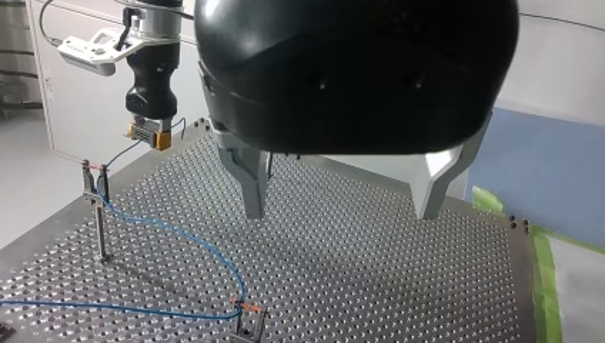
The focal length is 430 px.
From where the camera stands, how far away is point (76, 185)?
1.91 meters

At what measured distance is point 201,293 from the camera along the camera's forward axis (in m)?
0.64

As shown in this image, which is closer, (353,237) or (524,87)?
(353,237)

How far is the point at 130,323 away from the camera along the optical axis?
573 millimetres

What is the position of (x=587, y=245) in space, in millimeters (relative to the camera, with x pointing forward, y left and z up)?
(945, -610, -139)

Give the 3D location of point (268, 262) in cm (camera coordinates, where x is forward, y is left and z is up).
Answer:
(71.7, 6.1, -13.4)

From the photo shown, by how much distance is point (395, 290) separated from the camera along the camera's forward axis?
715mm

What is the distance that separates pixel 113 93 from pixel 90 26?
0.27 meters

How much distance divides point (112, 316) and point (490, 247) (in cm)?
68.6

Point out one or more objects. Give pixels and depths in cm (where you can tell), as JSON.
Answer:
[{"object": "perforated table", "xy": [371, 285], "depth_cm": 71.6}, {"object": "blue cable", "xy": [179, 230]}]

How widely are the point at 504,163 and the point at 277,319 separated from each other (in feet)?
2.77

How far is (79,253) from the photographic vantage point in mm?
659

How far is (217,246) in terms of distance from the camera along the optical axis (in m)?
0.73

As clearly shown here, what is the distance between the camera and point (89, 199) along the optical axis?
1.957 ft

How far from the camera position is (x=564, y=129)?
1281 mm

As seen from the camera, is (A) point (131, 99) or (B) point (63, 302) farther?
(A) point (131, 99)

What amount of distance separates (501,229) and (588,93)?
2.593 feet

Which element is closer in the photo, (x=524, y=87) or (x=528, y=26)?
(x=528, y=26)
